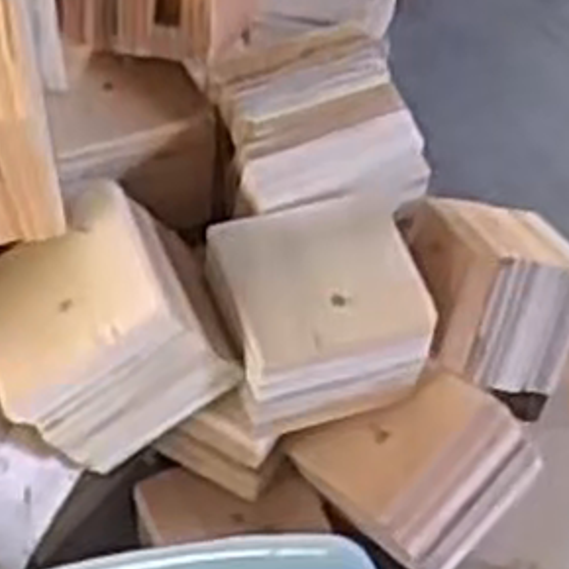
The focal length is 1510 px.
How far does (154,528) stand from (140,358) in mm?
170

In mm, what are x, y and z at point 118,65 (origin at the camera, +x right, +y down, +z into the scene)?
(-89, -117, 811)

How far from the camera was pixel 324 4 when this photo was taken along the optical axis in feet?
3.232

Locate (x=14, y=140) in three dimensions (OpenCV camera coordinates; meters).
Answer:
(-0.121, -0.064, 0.678)

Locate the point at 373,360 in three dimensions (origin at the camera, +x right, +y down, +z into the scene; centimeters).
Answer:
(4.5, 3.8, 75.3)

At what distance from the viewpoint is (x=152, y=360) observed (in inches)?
27.91

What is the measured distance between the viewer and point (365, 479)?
779mm

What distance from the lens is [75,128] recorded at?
0.790 meters

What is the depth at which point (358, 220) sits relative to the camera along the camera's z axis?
0.761 meters

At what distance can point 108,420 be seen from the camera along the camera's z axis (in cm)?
73.4

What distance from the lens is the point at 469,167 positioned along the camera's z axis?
105.6 cm

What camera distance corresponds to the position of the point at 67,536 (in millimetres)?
914

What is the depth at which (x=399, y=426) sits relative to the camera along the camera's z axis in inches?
30.97
